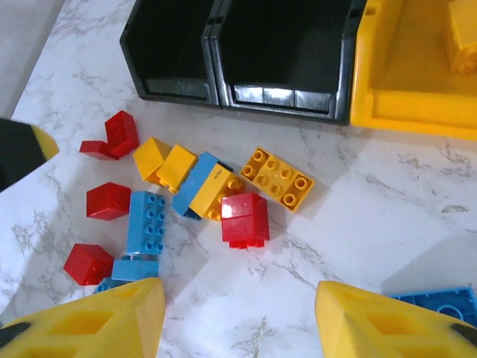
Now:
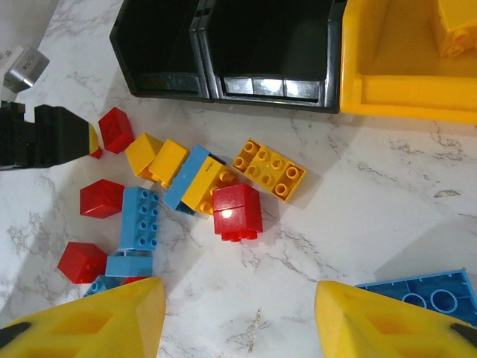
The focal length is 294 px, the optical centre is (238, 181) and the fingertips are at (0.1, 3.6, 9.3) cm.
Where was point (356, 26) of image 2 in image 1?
[370, 42]
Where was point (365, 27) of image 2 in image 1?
[378, 42]
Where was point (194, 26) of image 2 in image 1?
[207, 34]
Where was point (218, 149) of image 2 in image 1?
[226, 155]
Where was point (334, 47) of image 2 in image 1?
[347, 61]
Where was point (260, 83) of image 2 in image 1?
[270, 92]
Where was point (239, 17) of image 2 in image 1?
[250, 25]
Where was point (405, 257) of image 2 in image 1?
[411, 271]
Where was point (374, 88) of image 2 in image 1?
[385, 103]
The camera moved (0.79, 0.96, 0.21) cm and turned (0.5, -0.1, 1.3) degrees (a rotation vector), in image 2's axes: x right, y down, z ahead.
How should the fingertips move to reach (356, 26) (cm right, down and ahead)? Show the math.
In image 1: (370, 42)
Lens distortion: small
Corrected for the turn = (370, 42) rotated by (-0.5, 0.1, -1.3) degrees = (367, 42)
Shift in y = 42 − 26 = 16 px
Pixels from centre = 42 − 181 = -139 px
Depth = (focal length × move down − pixels from centre × move ahead) ÷ shift = (294 × 0.96 − (-139) × 0.21) ÷ 16 = (282.24 − (-29.19)) ÷ 16 = 311.43 ÷ 16 = 19.5 cm
Right of the camera = (x − centre x) × depth ÷ focal length = (356 − 238) × 19.5 ÷ 294 = 7.8 cm
Down from the camera = (y − centre y) × depth ÷ focal length = (26 − 181) × 19.5 ÷ 294 = -10.3 cm
Offset = (right, down, depth) − fingertips = (7.8, -10.3, 19.5) − (0.1, 3.6, 9.3) = (7.7, -13.9, 10.2) cm
Would the fingertips close on that exact spot? no
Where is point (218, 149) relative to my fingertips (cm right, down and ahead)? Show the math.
In image 1: (226, 155)
Lens distortion: small
Corrected for the turn = (226, 155) rotated by (-0.5, 0.1, -1.3) degrees = (226, 158)
Shift in y = 158 − 149 = 9 px, too small to triangulate
Depth by eye ≈ 30.3 cm
Right of the camera = (x − centre x) × depth ÷ focal length = (218 − 238) × 30.3 ÷ 294 = -2.1 cm
Down from the camera = (y − centre y) × depth ÷ focal length = (149 − 181) × 30.3 ÷ 294 = -3.3 cm
Offset = (right, down, depth) − fingertips = (-2.1, -3.3, 30.3) − (0.1, 3.6, 9.3) = (-2.2, -6.9, 21.0) cm
Would the fingertips close on that exact spot? no
